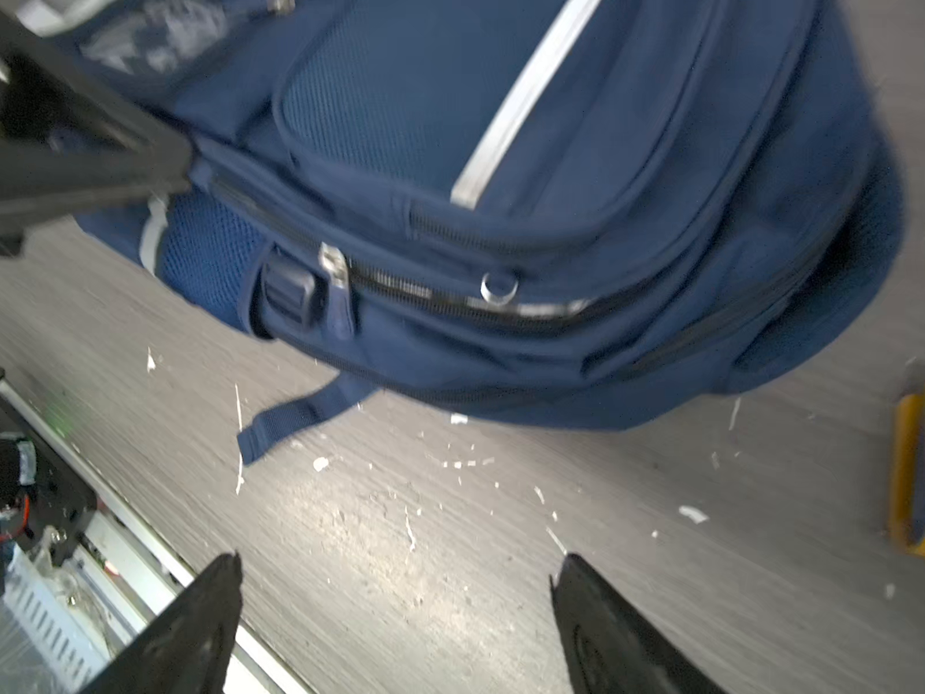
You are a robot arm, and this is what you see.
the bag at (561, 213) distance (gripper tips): 119 mm
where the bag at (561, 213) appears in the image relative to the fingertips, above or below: above
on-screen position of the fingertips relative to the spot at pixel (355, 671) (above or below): above
